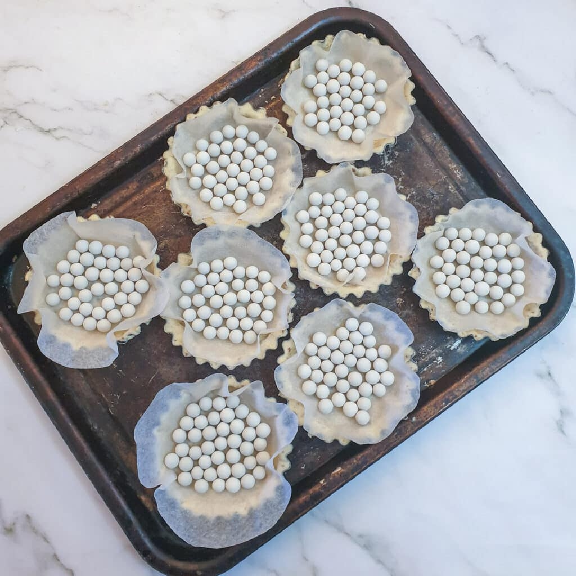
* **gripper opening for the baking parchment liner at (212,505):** 12 cm.
